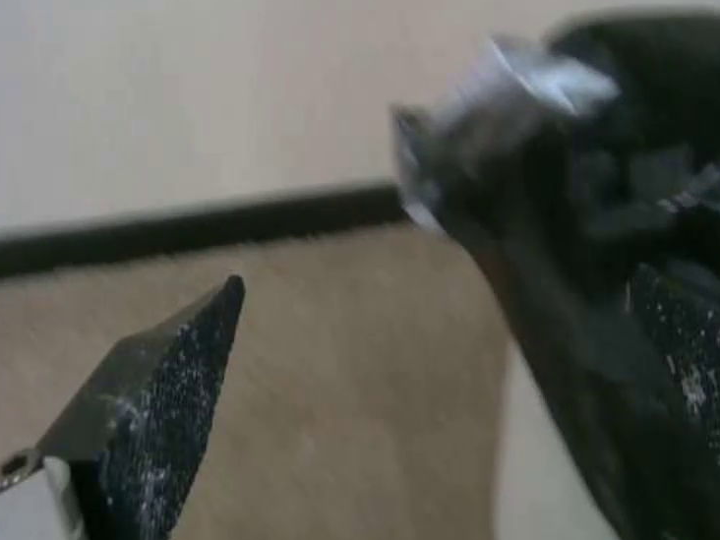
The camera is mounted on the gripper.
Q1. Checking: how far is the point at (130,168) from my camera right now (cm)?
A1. 58 centimeters

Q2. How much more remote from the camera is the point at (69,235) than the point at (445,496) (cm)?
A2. 17 centimeters

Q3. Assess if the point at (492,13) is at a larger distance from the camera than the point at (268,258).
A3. No

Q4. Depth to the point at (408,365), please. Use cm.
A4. 52 centimeters

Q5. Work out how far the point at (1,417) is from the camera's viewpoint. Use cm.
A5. 50 centimeters

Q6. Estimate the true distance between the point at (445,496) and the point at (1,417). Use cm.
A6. 44 centimeters

